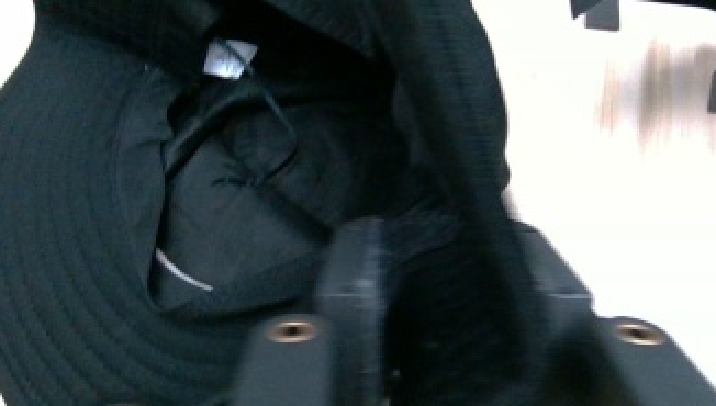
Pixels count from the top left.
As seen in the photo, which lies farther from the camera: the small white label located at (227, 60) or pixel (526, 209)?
The small white label located at (227, 60).
